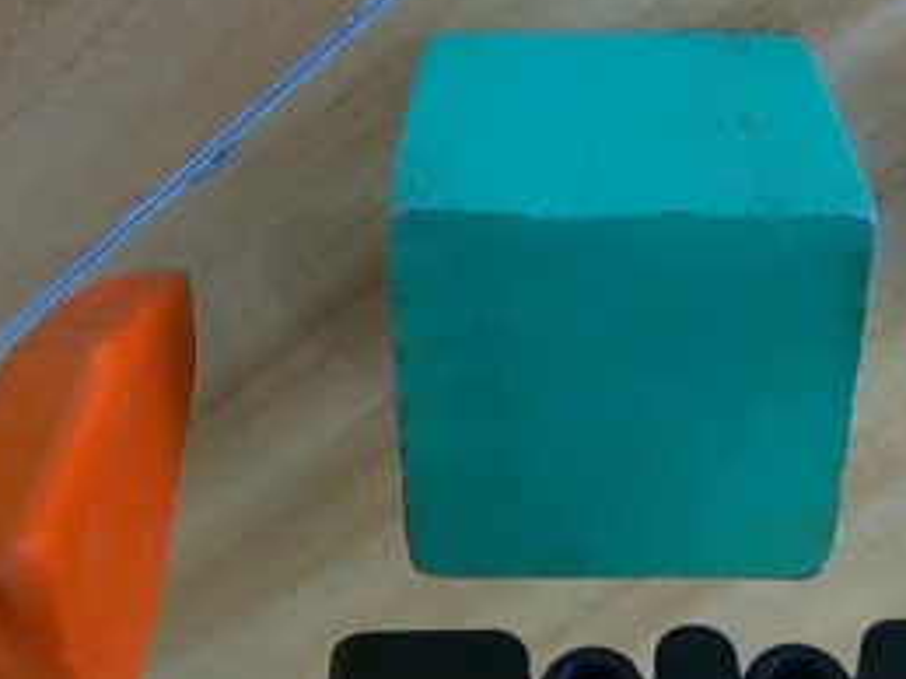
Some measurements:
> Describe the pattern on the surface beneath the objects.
Diagonal wood grain
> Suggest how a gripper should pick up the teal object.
Grip it by two opposite sides
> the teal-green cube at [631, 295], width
around 4.1 cm
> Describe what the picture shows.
A teal cube and part of an orange block sit on a wooden surface marked with a blue line, with black parts visible along the bottom edge.
